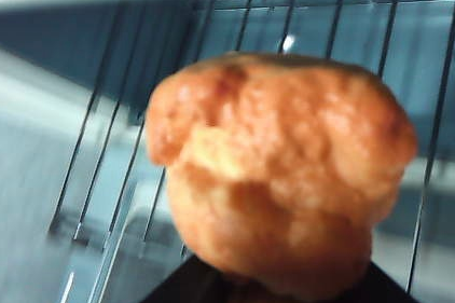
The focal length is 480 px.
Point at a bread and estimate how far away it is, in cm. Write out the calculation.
Pixel: (286, 151)
Edge pixels: (148, 109), (389, 210)
Span in the image = √((389 - 148)² + (210 - 109)²) = 261 px
Real span ≈ 4.8 cm
Distance from the camera = focal length · real span / span in the image = 480 · 4.8 / 261 = 8.8 cm
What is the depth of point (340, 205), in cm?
8.1
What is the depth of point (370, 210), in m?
0.08
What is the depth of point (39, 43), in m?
0.24
